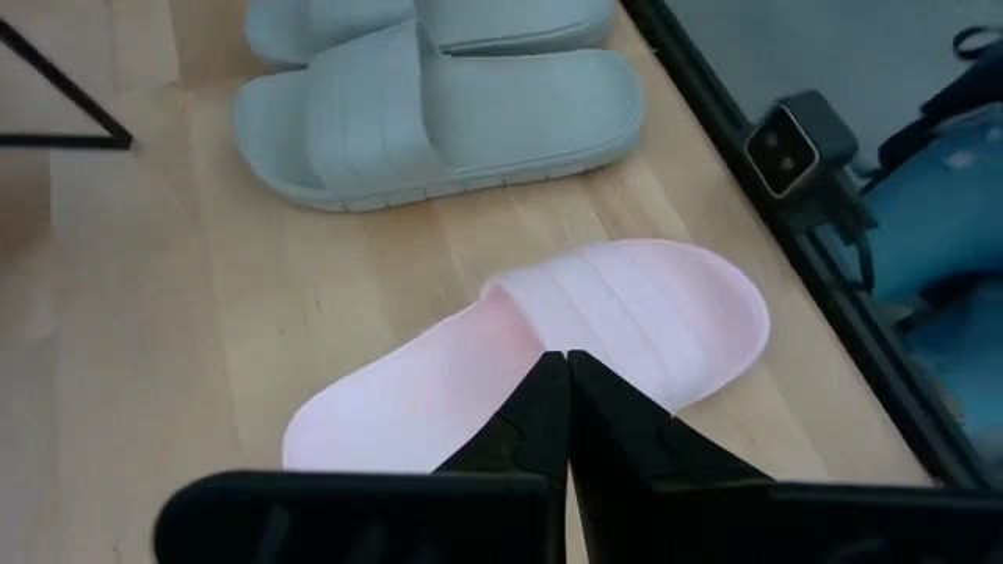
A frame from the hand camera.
Is it wrong to say that the grey-green slide at x=401, y=124 sits right of the pink foam at x=646, y=303 from the camera's point of view?

yes

Suppose the photo is turned upside down. Does the pink foam at x=646, y=303 end up nearer the bottom than the grey-green slide at x=401, y=124?

no

Does nudging the pink foam at x=646, y=303 toward the left edge of the picture mean closing in on the wide strap at x=370, y=151 sideways?

yes

